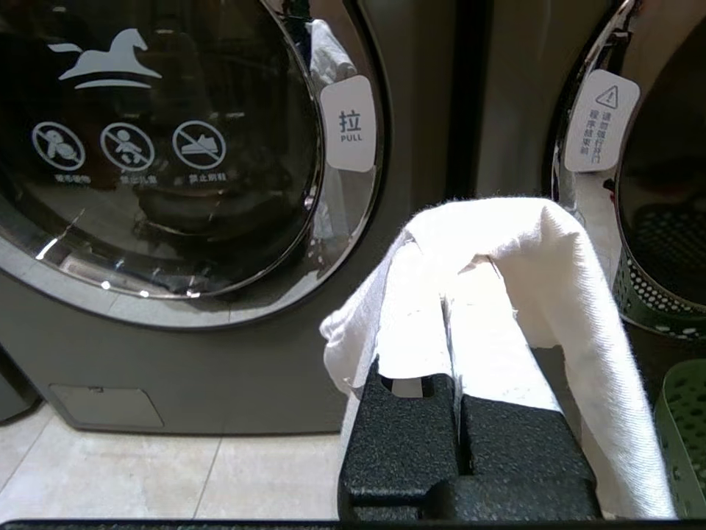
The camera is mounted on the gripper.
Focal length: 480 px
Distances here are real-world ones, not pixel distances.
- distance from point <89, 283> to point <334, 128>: 37.8 centimeters
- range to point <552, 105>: 44.0 centimeters
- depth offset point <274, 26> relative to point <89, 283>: -19.2 centimeters
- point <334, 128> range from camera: 49.6 centimeters
